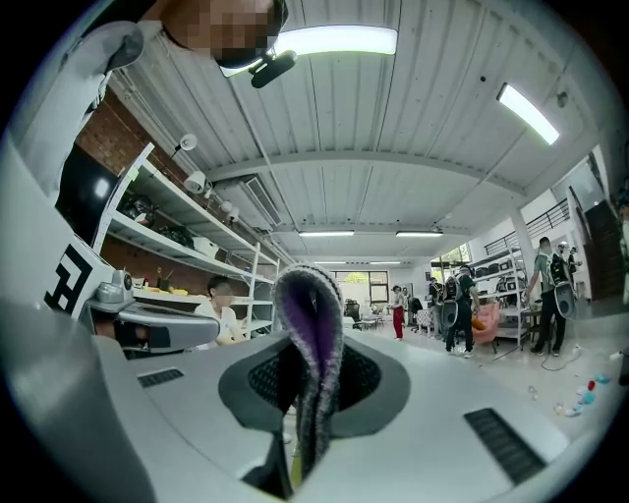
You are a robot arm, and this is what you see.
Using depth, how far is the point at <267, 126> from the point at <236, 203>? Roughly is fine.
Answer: 5 feet
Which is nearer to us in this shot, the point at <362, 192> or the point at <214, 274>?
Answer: the point at <214, 274>
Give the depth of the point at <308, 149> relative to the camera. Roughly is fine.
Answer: 6 feet
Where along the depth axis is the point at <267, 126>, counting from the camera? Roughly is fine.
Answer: 5 feet
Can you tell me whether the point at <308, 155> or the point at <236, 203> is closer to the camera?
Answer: the point at <308, 155>
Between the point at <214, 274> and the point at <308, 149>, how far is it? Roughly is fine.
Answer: 8 feet
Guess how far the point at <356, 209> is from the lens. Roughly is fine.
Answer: 10 feet
